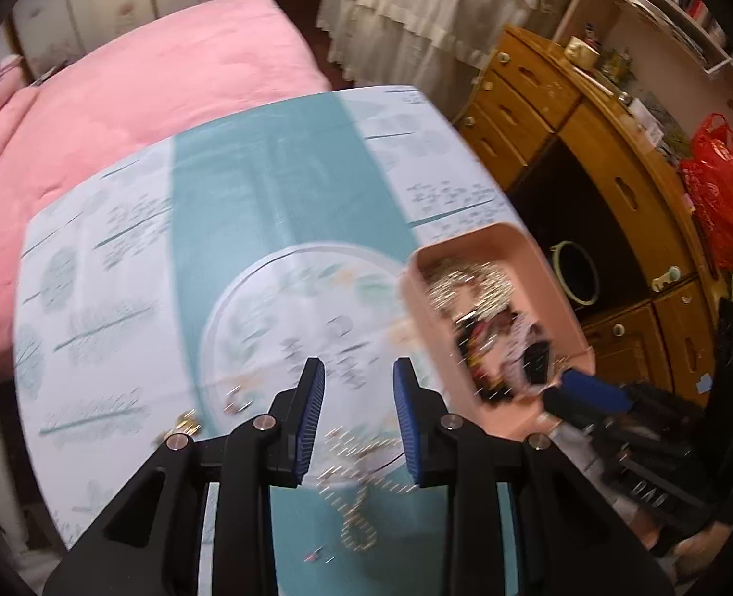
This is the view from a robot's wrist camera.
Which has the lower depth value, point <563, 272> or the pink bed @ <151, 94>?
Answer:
Depth-wise, of point <563, 272> and the pink bed @ <151, 94>, the nearer is the pink bed @ <151, 94>.
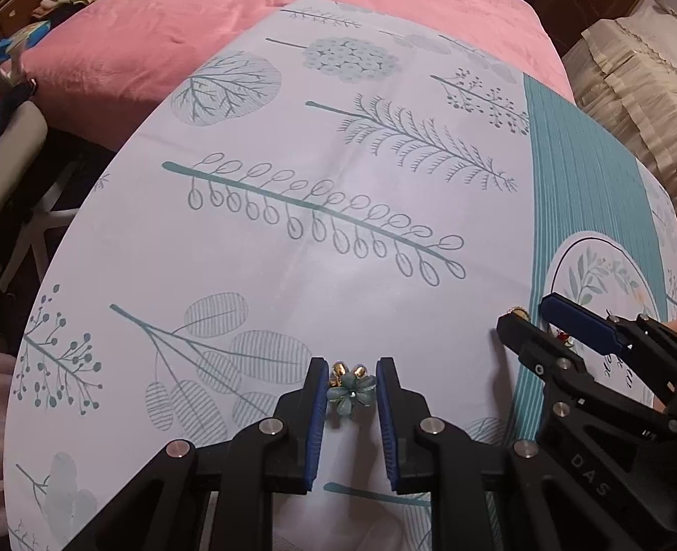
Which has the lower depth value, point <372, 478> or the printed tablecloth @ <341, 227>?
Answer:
Depth-wise, of point <372, 478> and the printed tablecloth @ <341, 227>, the nearer is point <372, 478>.
